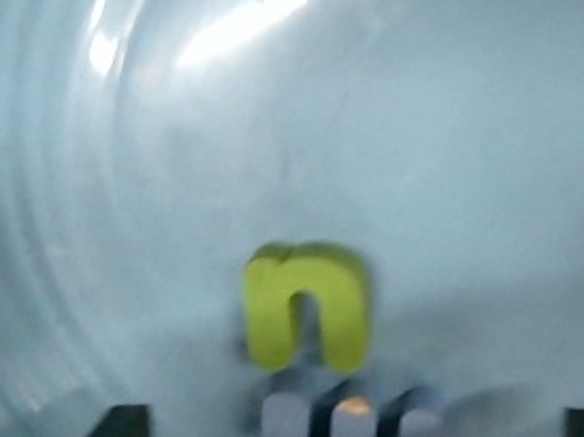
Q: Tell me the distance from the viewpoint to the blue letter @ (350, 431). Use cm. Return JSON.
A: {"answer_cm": 16.7}
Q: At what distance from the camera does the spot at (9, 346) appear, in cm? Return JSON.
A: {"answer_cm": 17.5}
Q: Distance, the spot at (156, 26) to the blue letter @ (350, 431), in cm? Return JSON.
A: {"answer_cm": 8.7}
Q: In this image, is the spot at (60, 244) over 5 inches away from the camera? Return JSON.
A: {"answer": true}
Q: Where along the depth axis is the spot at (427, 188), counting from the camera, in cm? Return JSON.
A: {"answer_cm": 15.7}
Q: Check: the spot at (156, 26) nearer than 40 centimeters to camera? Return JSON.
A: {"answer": true}
